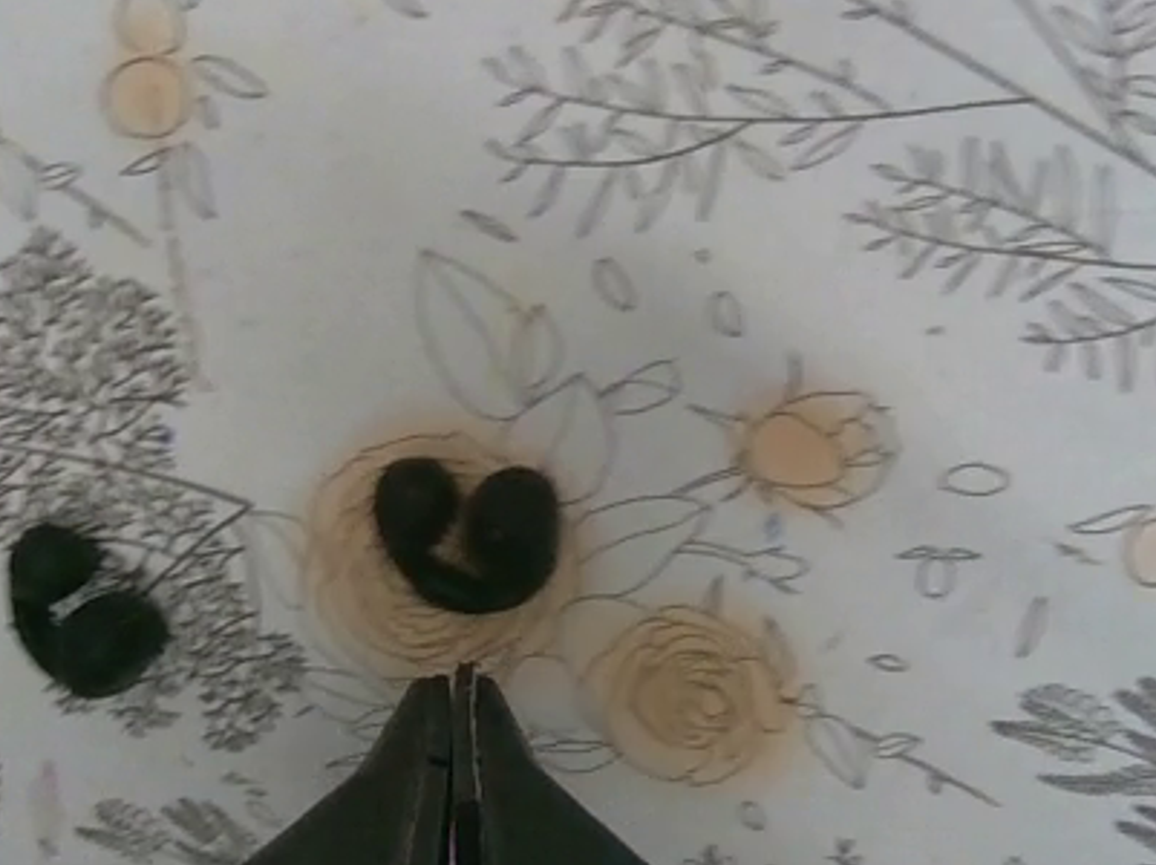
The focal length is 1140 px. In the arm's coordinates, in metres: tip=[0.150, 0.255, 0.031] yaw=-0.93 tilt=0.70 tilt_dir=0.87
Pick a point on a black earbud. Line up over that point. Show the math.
Black earbud: pixel (511, 514)
Spot straight below the gripper: (481, 662)
Error right in the image ≈ 0.007 m
Error up in the image ≈ 0.024 m
Image right, in the arm's axes = (cos(yaw), sin(yaw)) = (cos(-0.93), sin(-0.93)) = (0.598, -0.802)
Image up, in the arm's axes = (-sin(yaw), cos(yaw)) = (0.802, 0.598)
Move = error right · image right + error up · image up = 0.007 · (0.598, -0.802) + 0.024 · (0.802, 0.598) = (0.023, 0.009) m
Target = tip + move = (0.150, 0.255) + (0.023, 0.009) = (0.173, 0.264) m
Length of the move = √(0.023² + 0.009²) = 0.025 m
Already lined up (within 0.02 m)? 0.025 ≥ 0.02, so no
